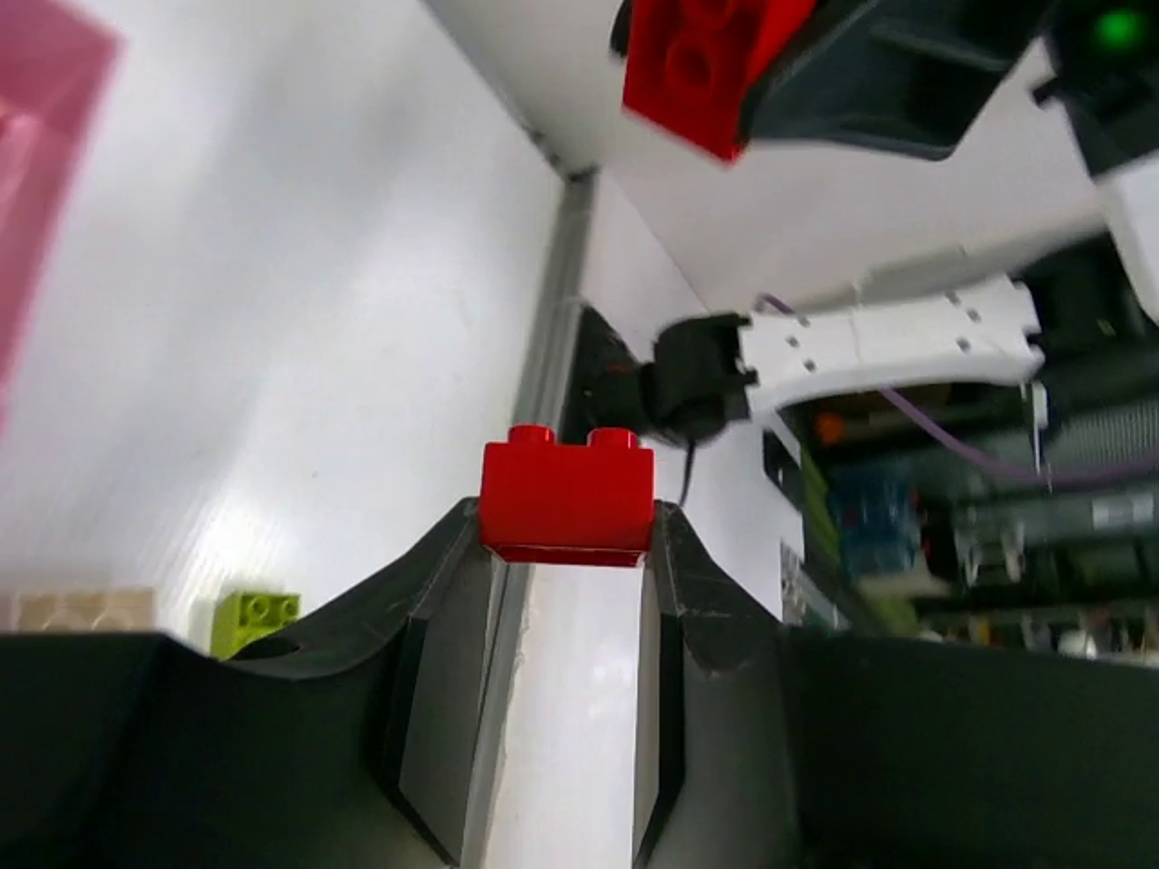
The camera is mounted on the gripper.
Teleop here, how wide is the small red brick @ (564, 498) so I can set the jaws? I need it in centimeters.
The small red brick @ (564, 498) is roughly 2 cm across.
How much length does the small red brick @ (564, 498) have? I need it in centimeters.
Physically, the small red brick @ (564, 498) is about 3 cm in length.
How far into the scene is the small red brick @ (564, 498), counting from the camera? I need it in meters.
The small red brick @ (564, 498) sits 0.13 m from the camera.
